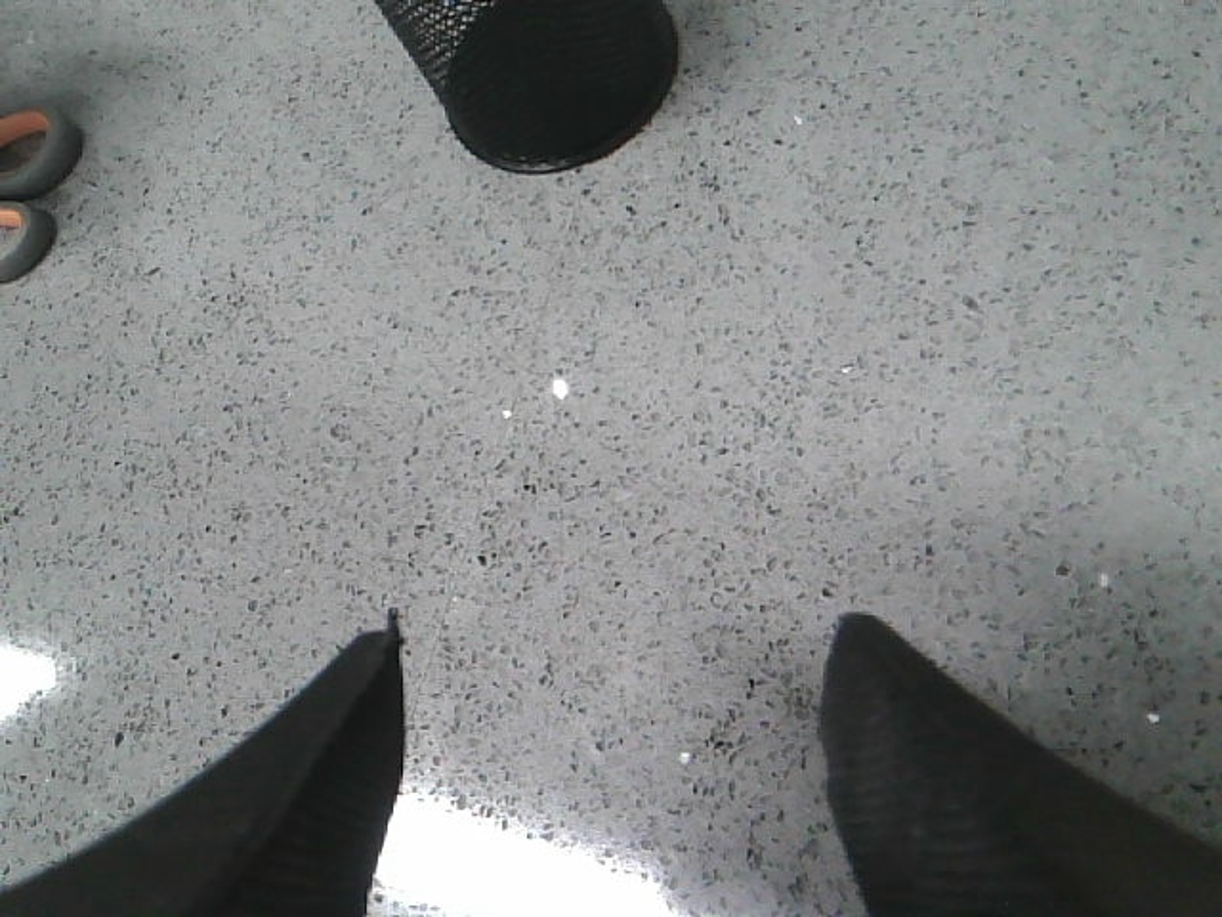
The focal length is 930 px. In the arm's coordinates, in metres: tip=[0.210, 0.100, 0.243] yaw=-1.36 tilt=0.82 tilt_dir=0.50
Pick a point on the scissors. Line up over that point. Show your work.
Scissors: at (41, 170)
Spot straight below the gripper: (776, 765)
Gap right in the image ~ -0.259 m
Gap up in the image ~ 0.230 m
Image right, in the arm's axes = (cos(yaw), sin(yaw)) = (cos(-1.36), sin(-1.36)) = (0.209, -0.978)
Image up, in the arm's axes = (-sin(yaw), cos(yaw)) = (0.978, 0.209)
Move = gap right * image right + gap up * image up = -0.259 * (0.209, -0.978) + 0.230 * (0.978, 0.209) = (0.171, 0.301) m
Goal = tip + move = (0.210, 0.100) + (0.171, 0.301) = (0.381, 0.401) m
Distance to move = sqrt(0.171**2 + 0.301**2) = 0.346 m
Lined up to begin with (within 0.02 m)? 0.346 >= 0.02, so no
